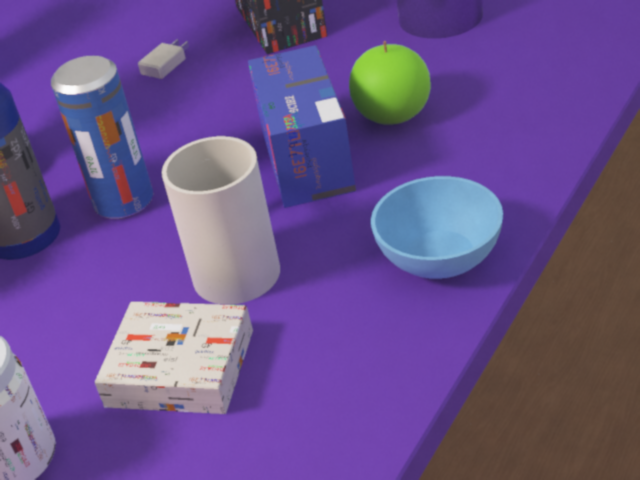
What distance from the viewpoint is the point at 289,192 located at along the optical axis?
918mm

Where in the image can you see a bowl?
(437, 225)

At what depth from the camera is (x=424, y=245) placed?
0.86 meters

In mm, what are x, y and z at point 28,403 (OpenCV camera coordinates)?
(-187, 105, 711)

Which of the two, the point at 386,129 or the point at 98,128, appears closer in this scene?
the point at 98,128

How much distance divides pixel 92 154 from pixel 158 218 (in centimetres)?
8.1

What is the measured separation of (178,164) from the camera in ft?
2.71

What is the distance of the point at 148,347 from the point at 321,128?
22.9 cm

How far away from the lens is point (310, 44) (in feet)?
3.70

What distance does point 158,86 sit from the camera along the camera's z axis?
1107mm

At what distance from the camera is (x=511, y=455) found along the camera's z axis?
186.8 centimetres

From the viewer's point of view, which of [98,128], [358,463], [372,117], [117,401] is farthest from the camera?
[372,117]

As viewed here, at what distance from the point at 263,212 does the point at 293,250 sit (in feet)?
0.24

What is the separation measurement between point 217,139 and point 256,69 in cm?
15.1

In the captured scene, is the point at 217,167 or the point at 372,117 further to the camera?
the point at 372,117

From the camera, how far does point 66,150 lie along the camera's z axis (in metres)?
1.04

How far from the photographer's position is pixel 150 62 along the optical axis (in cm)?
111.4

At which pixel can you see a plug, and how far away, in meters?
[163,59], 1.115 meters

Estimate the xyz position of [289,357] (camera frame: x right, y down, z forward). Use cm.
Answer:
(-2.2, 8.4, 79.4)
